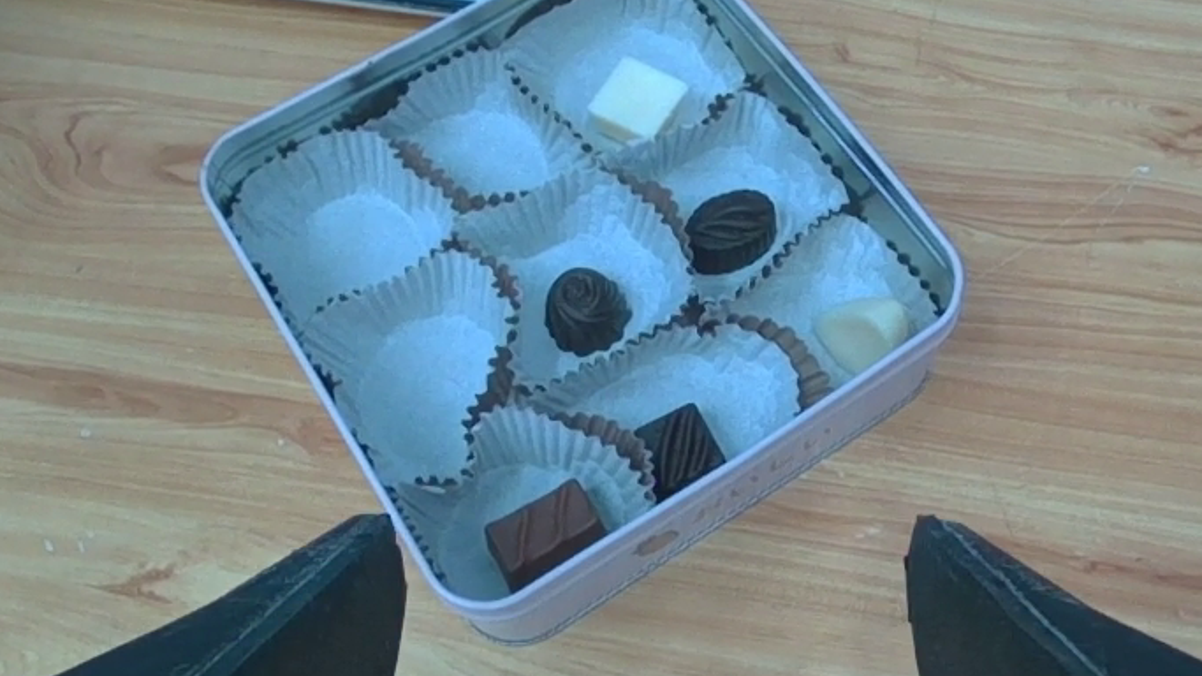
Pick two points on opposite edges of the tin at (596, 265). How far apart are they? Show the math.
True span: about 19.0 cm
Edge pixels: (331, 418), (849, 121)
Span in pixels = sqrt((849 - 331)^2 + (418 - 121)^2) = 597 px
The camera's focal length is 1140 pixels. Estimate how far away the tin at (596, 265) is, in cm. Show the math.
Distance = focal length * true span / span in pixels = 1140 * 19.0 / 597 = 36.3 cm
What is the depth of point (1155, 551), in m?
0.363
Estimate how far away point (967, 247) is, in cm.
40.4
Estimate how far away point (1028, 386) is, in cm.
38.5
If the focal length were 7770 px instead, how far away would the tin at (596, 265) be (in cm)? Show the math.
Distance = focal length * true span / span in pixels = 7770 * 19.0 / 597 = 247.3 cm
